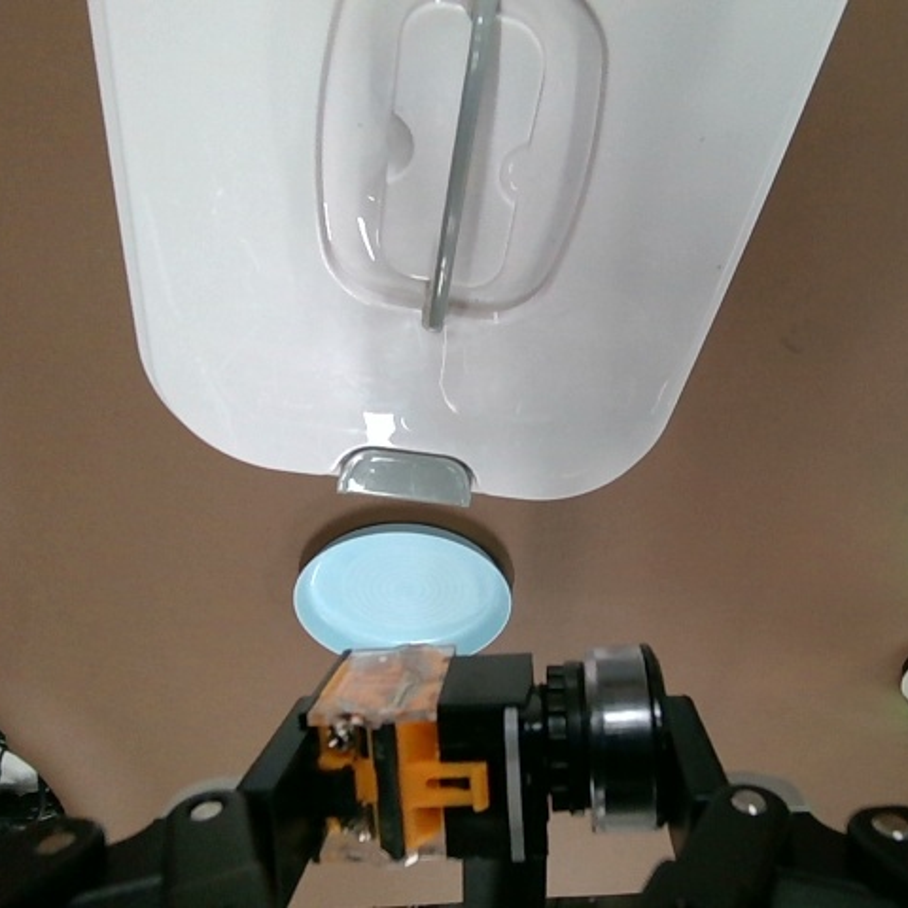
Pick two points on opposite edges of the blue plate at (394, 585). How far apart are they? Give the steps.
Actual size ≈ 18.3 cm
Edges: (296, 587), (509, 590)
Size in pixels = √((509 − 296)² + (590 − 587)²) = 213 px
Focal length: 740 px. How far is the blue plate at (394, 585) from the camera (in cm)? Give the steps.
Depth = focal length × actual size / size in pixels = 740 × 18.3 / 213 = 63.6 cm
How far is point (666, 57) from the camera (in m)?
0.25
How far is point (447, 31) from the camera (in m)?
0.24
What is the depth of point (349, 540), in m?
0.59
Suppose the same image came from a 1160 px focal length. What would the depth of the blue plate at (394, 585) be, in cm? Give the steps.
Depth = focal length × actual size / size in pixels = 1160 × 18.3 / 213 = 99.7 cm
